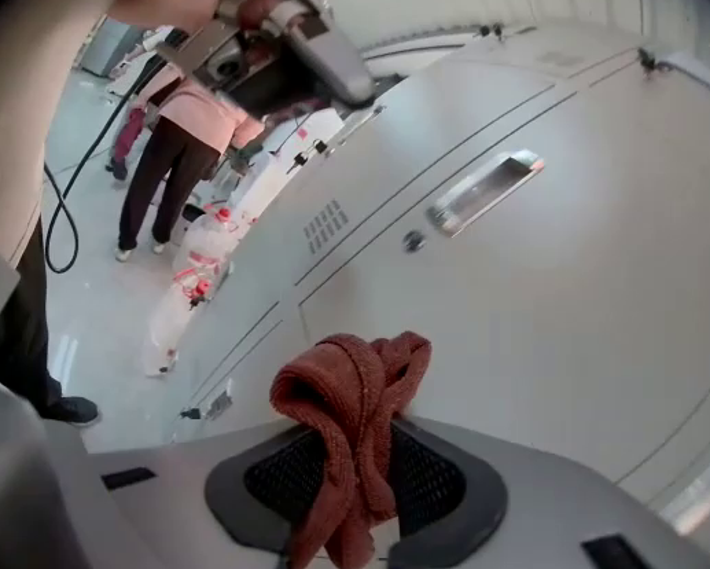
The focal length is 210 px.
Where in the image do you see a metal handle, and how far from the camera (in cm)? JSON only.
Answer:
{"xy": [485, 190], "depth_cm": 15.4}

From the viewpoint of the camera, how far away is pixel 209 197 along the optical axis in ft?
7.409

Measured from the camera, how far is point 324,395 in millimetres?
80

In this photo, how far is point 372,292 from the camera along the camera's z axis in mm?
185

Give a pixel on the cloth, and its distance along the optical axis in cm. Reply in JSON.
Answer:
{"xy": [356, 425], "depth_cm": 7.7}

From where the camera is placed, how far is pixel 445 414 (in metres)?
0.112

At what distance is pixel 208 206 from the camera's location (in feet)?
3.917

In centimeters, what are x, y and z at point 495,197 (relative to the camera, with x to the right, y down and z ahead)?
(11.3, -7.4, 14.7)

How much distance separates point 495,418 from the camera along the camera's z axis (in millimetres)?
94

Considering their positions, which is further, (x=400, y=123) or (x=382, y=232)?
(x=400, y=123)

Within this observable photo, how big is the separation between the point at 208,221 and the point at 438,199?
53.37 inches

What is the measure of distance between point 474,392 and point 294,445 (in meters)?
0.108

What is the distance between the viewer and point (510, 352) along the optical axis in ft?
0.344

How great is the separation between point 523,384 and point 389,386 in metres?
0.083

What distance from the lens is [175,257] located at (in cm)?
115.6

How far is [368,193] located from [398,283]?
13.2 cm

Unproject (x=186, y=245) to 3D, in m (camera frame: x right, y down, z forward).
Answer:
(-1.043, -0.268, 1.090)

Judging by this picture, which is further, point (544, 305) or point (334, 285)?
point (334, 285)

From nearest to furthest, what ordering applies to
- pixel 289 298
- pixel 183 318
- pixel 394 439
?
1. pixel 394 439
2. pixel 289 298
3. pixel 183 318
